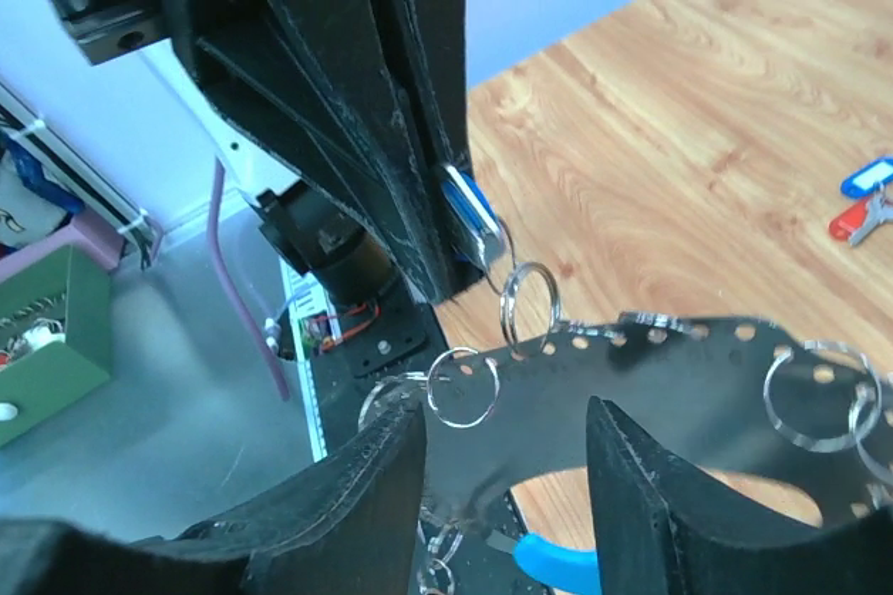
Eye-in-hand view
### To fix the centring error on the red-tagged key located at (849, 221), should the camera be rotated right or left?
Right.

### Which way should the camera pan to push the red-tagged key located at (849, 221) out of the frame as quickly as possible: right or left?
Left.

